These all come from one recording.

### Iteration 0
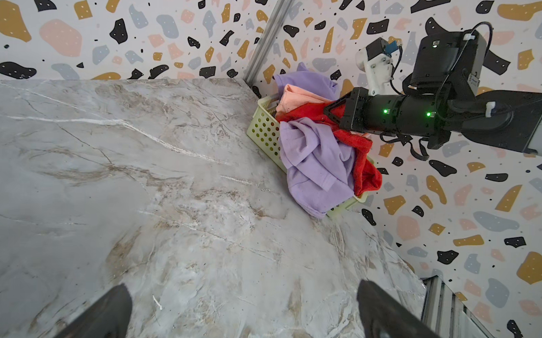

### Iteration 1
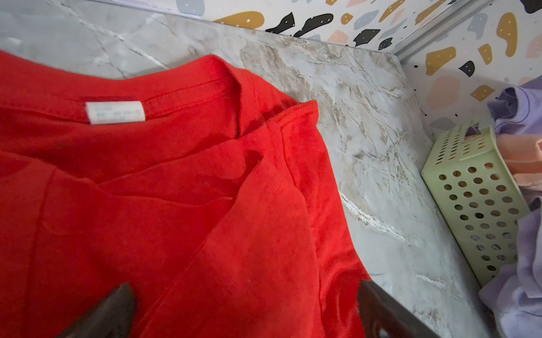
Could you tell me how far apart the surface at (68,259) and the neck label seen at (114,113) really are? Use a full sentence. The neck label seen at (114,113) lies at a distance from the surface at (68,259) of about 68 millimeters.
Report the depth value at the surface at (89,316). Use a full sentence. Seen from the camera, the surface at (89,316) lies at a depth of 70 millimeters.
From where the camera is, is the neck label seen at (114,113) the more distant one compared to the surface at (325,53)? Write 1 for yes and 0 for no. 0
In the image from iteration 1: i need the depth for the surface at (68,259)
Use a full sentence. From where the picture was taken, the surface at (68,259) is about 82 millimeters away.
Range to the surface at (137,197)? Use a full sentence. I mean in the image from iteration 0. The distance from the camera to the surface at (137,197) is 316 millimeters.
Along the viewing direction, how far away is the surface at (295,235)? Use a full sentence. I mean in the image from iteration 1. Measured from the camera, the surface at (295,235) is 146 millimeters away.
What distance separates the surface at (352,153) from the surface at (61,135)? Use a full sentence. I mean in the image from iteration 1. The actual distance between the surface at (352,153) and the surface at (61,135) is close to 246 millimeters.
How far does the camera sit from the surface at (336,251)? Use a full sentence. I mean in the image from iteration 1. Along the camera's viewing axis, the surface at (336,251) is 185 millimeters out.
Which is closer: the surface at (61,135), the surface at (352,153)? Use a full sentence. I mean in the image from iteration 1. Of the surface at (352,153) and the surface at (61,135), the one nearer the lens is the surface at (61,135).
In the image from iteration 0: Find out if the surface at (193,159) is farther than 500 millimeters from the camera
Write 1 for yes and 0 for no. 0
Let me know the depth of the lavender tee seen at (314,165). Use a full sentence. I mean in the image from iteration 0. The lavender tee seen at (314,165) appears at a camera distance of 440 millimeters.
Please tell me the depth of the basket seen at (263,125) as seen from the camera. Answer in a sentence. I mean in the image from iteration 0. The distance from the camera to the basket seen at (263,125) comes out to 508 millimeters.
